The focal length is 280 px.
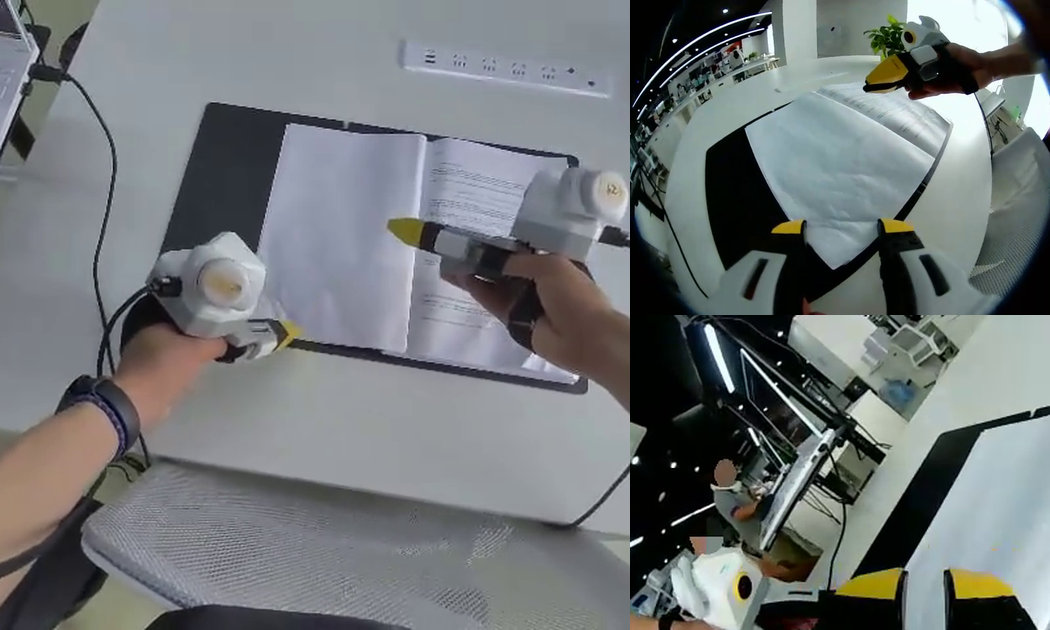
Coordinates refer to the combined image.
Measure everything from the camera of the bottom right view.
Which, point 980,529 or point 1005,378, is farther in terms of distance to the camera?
point 1005,378

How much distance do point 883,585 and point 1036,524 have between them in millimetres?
132

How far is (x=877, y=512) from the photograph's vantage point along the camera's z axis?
444 mm

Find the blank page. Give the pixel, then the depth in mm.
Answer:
(1012, 512), 182 mm

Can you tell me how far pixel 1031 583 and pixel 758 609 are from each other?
0.792 feet

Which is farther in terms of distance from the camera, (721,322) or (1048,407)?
(721,322)

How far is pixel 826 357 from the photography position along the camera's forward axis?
4369 millimetres

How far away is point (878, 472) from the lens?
574 mm

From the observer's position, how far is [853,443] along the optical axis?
0.70m

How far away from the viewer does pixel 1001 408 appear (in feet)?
0.98

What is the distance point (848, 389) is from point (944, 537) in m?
4.63

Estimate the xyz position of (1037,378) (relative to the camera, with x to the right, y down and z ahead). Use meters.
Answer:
(0.239, -0.119, 0.259)

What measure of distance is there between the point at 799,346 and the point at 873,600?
519.7cm

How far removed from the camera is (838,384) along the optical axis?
15.769 ft

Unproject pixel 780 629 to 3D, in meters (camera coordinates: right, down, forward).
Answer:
(-0.076, 0.167, 0.259)

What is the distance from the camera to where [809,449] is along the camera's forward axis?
1.870 feet

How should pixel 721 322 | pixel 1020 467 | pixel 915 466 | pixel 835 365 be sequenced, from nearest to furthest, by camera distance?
1. pixel 1020 467
2. pixel 915 466
3. pixel 721 322
4. pixel 835 365

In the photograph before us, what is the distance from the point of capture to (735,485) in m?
2.40
